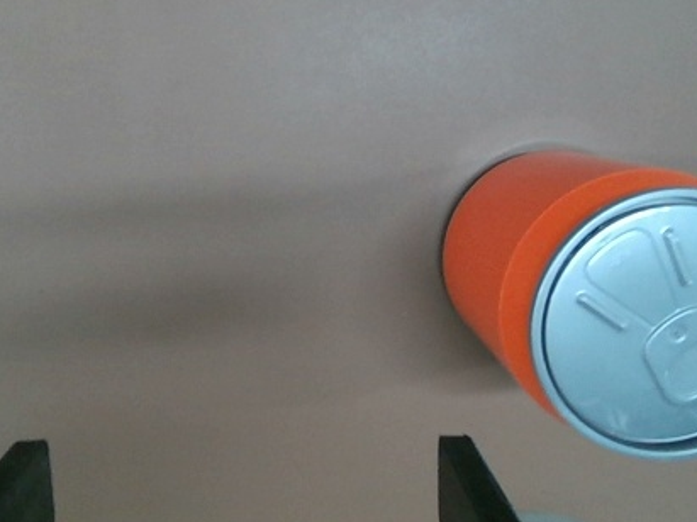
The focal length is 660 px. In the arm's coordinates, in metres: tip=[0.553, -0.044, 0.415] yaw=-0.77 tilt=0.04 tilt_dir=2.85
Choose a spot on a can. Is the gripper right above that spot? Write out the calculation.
Can: pixel (641, 297)
Going straight down, the gripper lands at: (291, 210)
Error right in the picture ≈ 0.209 m
Error up in the picture ≈ -0.026 m
Picture right, in the arm's axes = (cos(yaw), sin(yaw)) = (cos(-0.77), sin(-0.77)) = (0.718, -0.696)
Picture up, in the arm's axes = (-sin(yaw), cos(yaw)) = (0.696, 0.718)
Move = error right × picture right + error up × picture up = 0.209 × (0.718, -0.696) + (-0.026) × (0.696, 0.718) = (0.132, -0.164) m
Goal = tip + move = (0.553, -0.044) + (0.132, -0.164) = (0.685, -0.208) m
Length of the move = √(0.132² + (-0.164)²) = 0.211 m
Lined up (within 0.02 m)? 0.211 ≥ 0.02, so no
